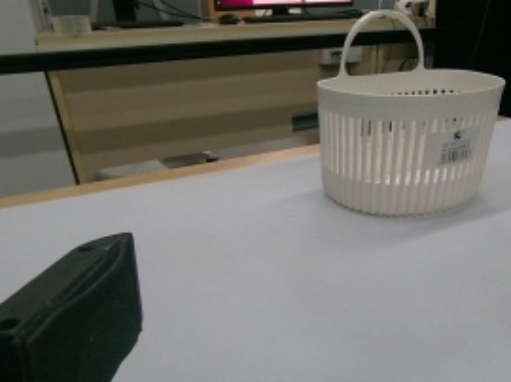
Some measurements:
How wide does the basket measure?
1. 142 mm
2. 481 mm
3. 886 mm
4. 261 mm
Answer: 1
